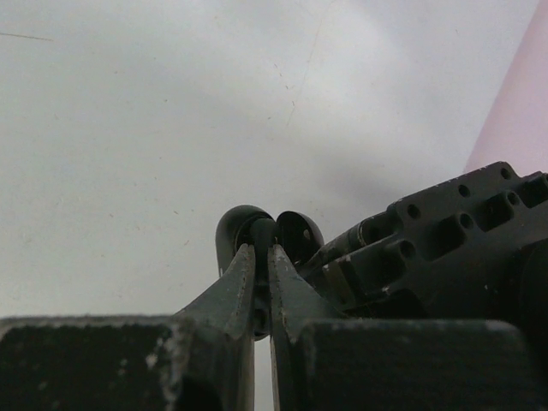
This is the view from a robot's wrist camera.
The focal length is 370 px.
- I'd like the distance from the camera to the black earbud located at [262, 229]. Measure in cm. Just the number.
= 15.6
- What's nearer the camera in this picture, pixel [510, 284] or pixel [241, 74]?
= pixel [510, 284]
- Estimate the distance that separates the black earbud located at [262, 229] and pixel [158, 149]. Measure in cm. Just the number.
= 22.6
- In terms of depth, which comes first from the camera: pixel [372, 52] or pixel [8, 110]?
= pixel [8, 110]
